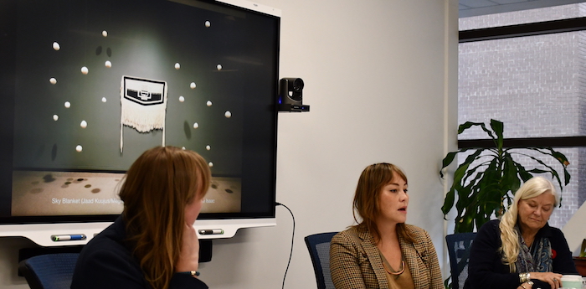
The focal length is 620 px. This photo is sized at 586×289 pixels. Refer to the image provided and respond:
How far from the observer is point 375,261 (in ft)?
9.11

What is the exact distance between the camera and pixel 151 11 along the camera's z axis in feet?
10.4

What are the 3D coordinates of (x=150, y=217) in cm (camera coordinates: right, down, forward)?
(-36, 18, 157)

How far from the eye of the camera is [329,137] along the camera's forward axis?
4.54 meters

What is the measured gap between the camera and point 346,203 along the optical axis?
15.4ft

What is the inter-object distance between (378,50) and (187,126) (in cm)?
227

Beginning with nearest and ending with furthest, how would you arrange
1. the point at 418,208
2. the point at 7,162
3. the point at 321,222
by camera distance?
the point at 7,162 < the point at 321,222 < the point at 418,208

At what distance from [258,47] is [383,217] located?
134 cm

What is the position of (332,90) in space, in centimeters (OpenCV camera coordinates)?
(29, -39, 457)

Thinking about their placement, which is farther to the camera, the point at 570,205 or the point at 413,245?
the point at 570,205

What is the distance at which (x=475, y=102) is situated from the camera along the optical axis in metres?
6.11

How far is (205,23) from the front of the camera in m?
3.40

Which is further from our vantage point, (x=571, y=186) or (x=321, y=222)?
(x=571, y=186)

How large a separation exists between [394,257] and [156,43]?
62.9 inches

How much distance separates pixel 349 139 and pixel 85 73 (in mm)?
2315

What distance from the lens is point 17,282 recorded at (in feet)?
9.32

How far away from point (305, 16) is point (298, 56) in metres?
0.31

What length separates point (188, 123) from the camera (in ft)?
10.8

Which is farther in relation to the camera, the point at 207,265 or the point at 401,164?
the point at 401,164

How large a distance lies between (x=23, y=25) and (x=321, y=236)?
5.43ft

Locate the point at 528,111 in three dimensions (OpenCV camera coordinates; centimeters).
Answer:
(222, -31, 586)

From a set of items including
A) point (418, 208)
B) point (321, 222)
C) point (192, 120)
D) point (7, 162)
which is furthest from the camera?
point (418, 208)

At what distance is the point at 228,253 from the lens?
3805 mm
